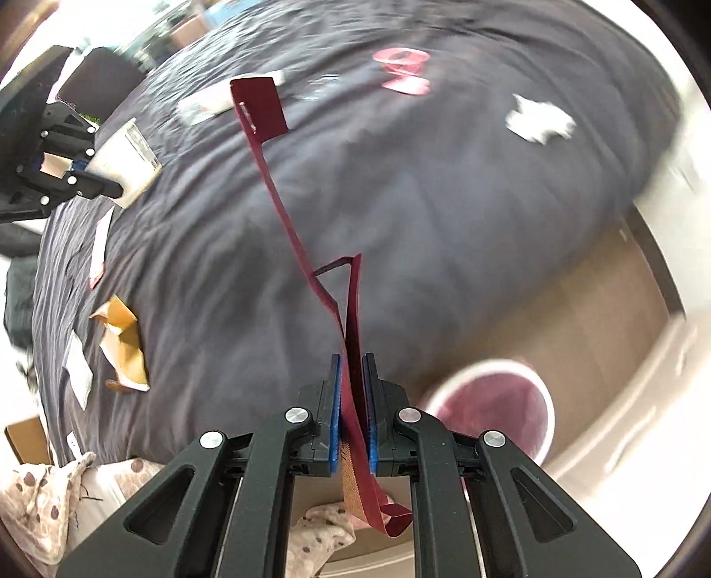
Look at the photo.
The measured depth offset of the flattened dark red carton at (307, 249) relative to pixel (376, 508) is 17.8 cm.
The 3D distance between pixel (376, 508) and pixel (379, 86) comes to 45.7 cm.
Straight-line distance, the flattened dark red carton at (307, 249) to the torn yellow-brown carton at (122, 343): 30.3 cm.
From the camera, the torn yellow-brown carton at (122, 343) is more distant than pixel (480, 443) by 22.2 cm.
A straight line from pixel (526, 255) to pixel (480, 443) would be 24.8 cm long.
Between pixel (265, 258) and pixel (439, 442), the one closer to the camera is pixel (439, 442).
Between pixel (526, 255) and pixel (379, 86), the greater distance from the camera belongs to pixel (379, 86).
